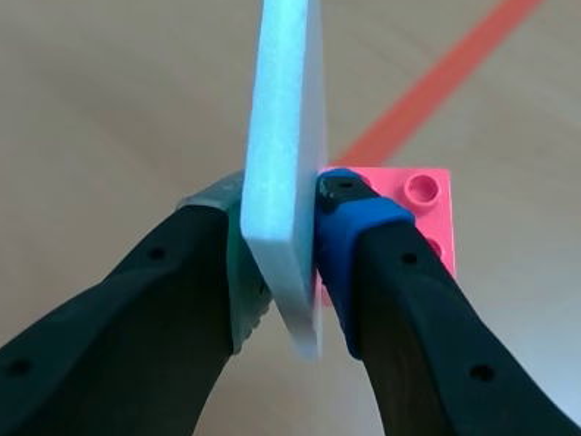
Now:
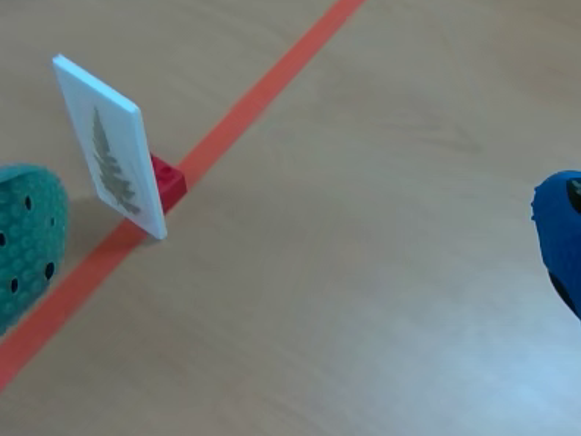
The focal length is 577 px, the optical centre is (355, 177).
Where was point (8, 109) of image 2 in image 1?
[44, 105]
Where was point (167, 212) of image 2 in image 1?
hidden
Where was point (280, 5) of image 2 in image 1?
[420, 5]
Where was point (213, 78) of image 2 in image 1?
[327, 96]
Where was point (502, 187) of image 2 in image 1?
out of view
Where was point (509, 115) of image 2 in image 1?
out of view
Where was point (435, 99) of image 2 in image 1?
out of view
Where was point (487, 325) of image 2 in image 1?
out of view
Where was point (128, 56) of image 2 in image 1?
[214, 50]
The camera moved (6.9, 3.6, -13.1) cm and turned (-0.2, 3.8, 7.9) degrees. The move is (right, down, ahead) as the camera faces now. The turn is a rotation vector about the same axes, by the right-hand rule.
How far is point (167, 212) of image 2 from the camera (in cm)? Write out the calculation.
Same point in image 1: hidden, so can't triangulate
Estimated depth ≈ 38.1 cm
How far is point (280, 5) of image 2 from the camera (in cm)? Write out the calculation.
Same point in image 1: (420, 5)
Lens distortion: small
Without the rotation = (420, 5) rotated by (0.2, -3.8, -7.9) degrees = (357, -1)
Parallax in x = 357 − 280 = 77 px
Pixels from centre = 357 − 355 = 2 px
Depth = (focal length × move right − pixels from centre × move ahead) / parallax = (577 × 6.9 − 2 × (-13.1)) / 77 = (3981.3 − (-26.2)) / 77 = 4007.5 / 77 = 52.0 cm
